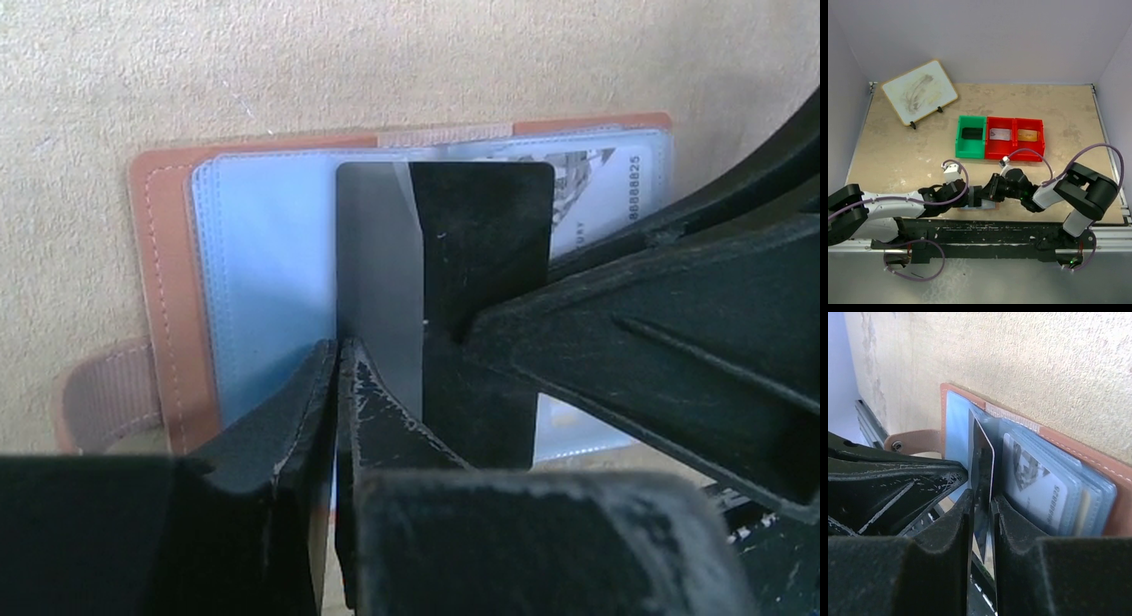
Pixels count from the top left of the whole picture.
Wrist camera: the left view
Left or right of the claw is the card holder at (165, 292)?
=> left
